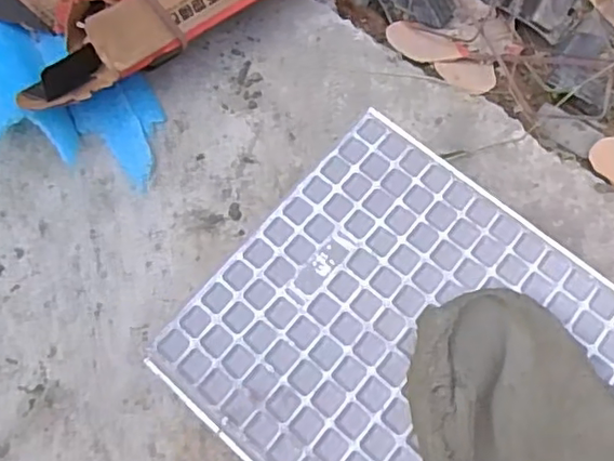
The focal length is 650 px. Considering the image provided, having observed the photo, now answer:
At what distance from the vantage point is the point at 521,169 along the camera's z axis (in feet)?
2.389

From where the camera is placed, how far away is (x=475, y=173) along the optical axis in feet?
2.381

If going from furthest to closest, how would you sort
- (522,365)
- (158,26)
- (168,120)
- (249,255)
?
(168,120)
(158,26)
(249,255)
(522,365)

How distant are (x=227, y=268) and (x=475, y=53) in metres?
0.461

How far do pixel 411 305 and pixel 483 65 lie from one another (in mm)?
410

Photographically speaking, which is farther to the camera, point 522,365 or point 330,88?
point 330,88

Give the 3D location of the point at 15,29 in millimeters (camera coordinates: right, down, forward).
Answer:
(-350, -243, 791)

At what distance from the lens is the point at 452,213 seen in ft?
1.890

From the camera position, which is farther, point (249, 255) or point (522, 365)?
point (249, 255)

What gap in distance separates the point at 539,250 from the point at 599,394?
12.6cm

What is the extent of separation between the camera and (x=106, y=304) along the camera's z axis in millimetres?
723

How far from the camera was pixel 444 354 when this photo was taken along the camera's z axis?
0.516 metres

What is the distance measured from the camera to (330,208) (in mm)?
588

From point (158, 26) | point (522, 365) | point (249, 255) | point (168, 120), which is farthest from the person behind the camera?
point (168, 120)

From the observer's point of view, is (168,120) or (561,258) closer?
(561,258)

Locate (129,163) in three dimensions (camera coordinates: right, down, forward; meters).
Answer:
(-0.207, -0.079, 0.771)

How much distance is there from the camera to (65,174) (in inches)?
30.33

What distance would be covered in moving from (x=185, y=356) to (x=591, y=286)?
0.350 m

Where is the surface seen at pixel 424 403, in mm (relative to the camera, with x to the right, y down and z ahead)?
(92, 134, 512)

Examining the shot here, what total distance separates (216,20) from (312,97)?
0.470ft

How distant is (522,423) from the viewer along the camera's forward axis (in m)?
0.514

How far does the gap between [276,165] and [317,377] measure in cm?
29.2

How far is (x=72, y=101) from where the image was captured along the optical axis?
0.732m
